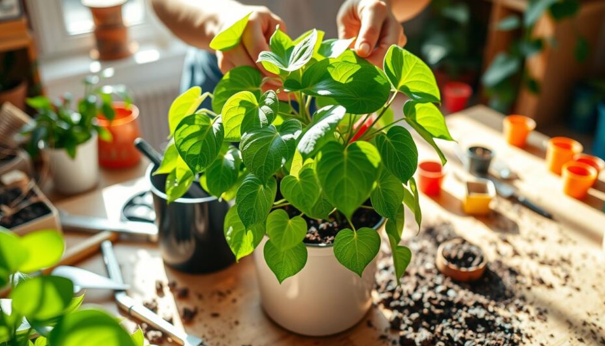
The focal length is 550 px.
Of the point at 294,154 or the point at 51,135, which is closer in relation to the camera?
the point at 294,154

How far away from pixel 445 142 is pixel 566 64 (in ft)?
4.31

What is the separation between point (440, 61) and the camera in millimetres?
2592

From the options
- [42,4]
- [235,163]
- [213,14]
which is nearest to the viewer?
[235,163]

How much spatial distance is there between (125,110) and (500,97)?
1.67 m

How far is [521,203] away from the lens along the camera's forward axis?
1191 millimetres

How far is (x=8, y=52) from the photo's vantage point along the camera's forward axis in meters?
1.55

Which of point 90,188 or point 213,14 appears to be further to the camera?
point 90,188

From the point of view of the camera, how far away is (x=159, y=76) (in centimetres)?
221

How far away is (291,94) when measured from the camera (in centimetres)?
83

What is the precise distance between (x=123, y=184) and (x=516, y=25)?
174 centimetres

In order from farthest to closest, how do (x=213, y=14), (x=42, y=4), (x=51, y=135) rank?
(x=42, y=4)
(x=51, y=135)
(x=213, y=14)

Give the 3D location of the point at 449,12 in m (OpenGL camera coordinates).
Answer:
(0.67, 0.73, -2.48)

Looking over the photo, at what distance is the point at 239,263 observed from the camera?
103 centimetres

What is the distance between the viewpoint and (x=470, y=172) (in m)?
1.28

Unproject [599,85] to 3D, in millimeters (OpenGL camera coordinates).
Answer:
(1242, 366, -2267)

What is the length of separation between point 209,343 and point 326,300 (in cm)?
20

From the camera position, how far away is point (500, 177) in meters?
1.27

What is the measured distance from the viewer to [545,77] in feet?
7.58

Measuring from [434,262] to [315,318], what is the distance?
0.29 m

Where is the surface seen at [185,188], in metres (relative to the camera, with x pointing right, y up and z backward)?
(-0.17, -0.02, -0.79)

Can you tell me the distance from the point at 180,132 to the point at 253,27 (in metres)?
0.25
